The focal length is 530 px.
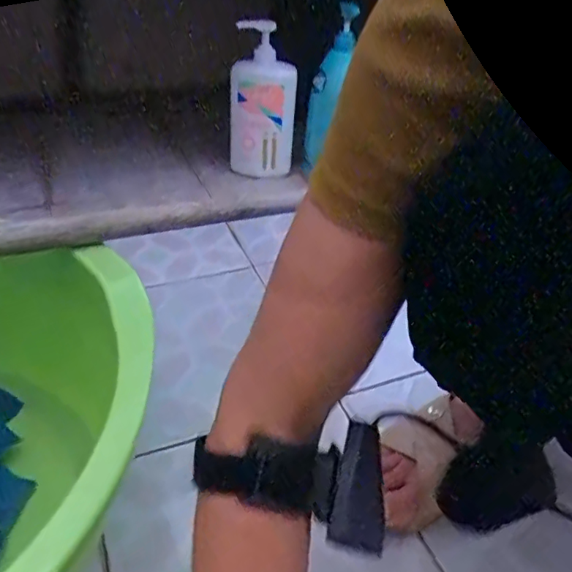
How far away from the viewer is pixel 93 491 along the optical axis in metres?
0.273

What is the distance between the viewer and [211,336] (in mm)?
597

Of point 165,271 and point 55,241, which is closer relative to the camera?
point 55,241

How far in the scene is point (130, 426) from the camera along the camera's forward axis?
0.307 meters

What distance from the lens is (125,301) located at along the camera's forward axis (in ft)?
1.234

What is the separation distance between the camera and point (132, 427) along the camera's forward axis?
307 mm

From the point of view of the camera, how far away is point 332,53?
0.777 meters

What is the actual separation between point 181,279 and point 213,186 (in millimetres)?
208

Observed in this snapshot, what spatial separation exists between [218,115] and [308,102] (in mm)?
152

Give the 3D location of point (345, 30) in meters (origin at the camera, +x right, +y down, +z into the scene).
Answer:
(0.085, -0.365, 0.751)

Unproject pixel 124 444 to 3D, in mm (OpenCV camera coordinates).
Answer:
(-91, 89, 296)

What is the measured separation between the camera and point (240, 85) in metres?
0.801

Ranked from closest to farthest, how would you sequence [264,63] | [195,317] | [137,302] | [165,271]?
[137,302], [195,317], [165,271], [264,63]

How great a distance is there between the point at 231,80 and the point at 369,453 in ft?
2.101

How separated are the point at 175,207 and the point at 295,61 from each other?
0.942 feet

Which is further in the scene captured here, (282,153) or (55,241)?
(282,153)

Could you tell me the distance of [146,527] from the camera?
0.439 meters

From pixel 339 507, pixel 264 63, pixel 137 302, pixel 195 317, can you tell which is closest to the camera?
pixel 339 507

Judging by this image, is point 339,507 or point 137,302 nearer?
point 339,507

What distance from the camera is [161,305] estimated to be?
642 mm

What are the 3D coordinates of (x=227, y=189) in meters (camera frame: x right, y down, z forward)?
(-0.098, -0.160, 0.871)

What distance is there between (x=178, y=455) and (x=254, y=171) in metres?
0.516

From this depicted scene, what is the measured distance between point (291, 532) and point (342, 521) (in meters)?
0.029
